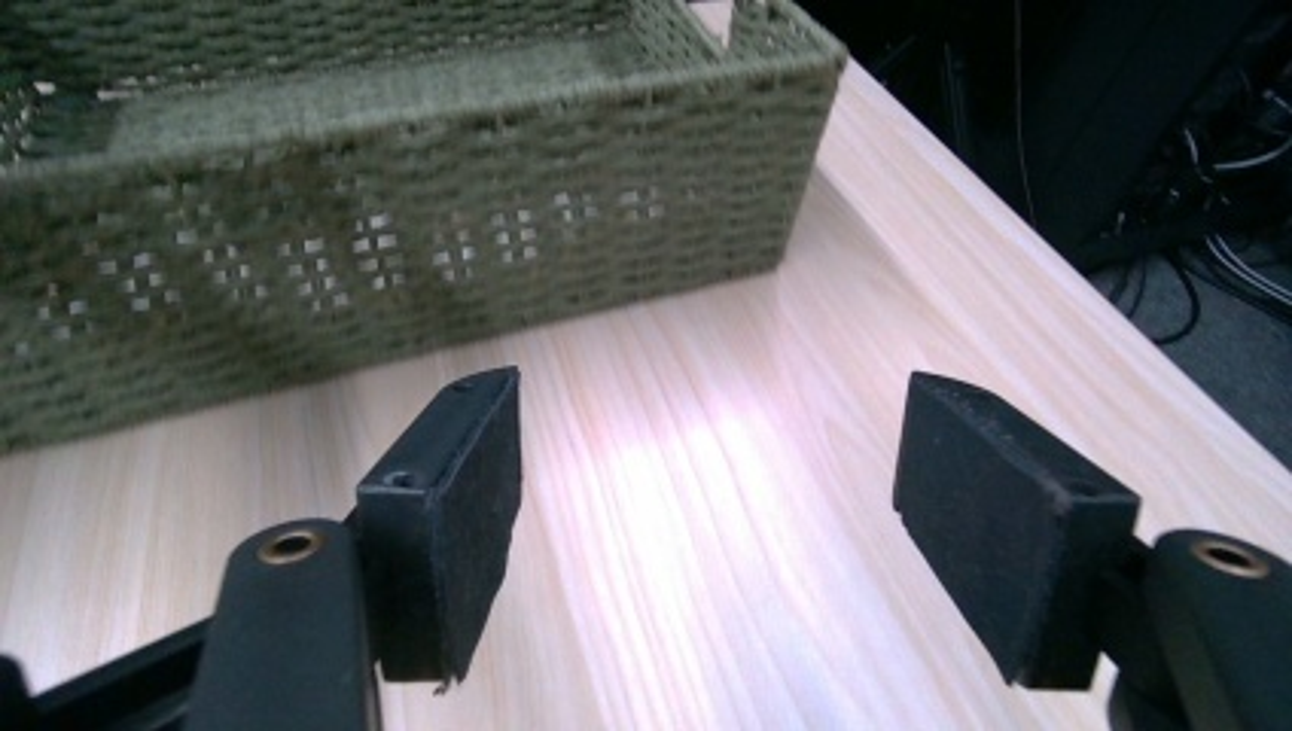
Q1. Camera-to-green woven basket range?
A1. 210mm from the camera.

